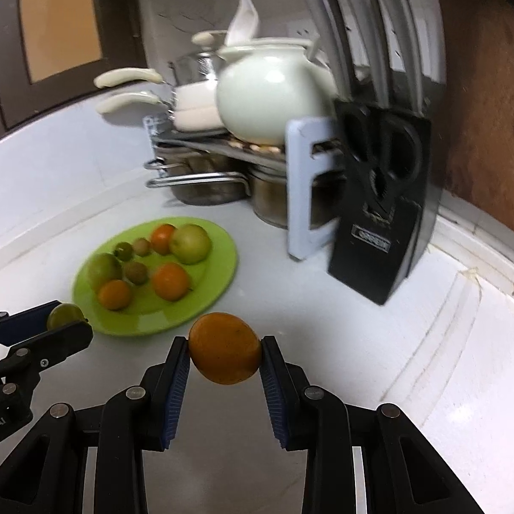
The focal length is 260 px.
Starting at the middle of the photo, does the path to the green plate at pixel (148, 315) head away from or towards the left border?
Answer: towards
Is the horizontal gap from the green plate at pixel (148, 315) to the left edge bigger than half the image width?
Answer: no
